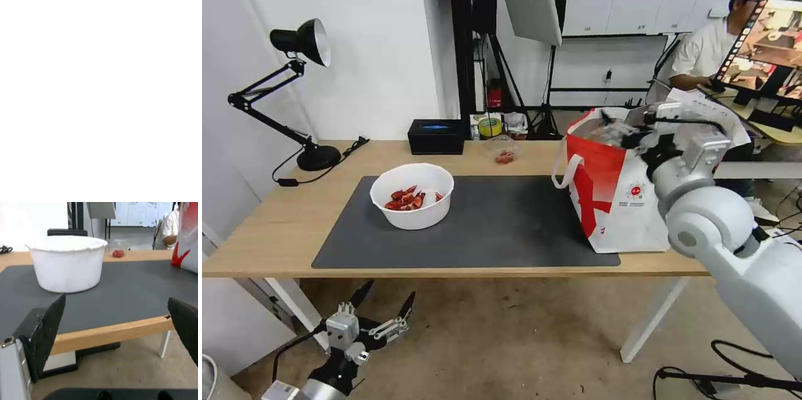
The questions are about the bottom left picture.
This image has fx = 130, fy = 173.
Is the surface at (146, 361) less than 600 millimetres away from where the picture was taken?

No

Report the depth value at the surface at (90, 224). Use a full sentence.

The distance between the lens and the surface at (90, 224) is 2813 millimetres.

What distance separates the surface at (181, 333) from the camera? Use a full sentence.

The camera's distance to the surface at (181, 333) comes out to 104 millimetres.

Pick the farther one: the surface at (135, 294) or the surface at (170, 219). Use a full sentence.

For the surface at (135, 294) versus the surface at (170, 219), the deeper object is the surface at (170, 219).

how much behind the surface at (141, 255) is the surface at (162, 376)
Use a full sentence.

From the viewpoint, the surface at (162, 376) is farther than the surface at (141, 255) by approximately 329 millimetres.

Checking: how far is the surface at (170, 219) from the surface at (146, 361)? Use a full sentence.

The distance separating the surface at (170, 219) and the surface at (146, 361) is roughly 1727 millimetres.

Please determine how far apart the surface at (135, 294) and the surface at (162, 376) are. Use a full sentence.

The vector from the surface at (135, 294) to the surface at (162, 376) has a length of 973 millimetres.

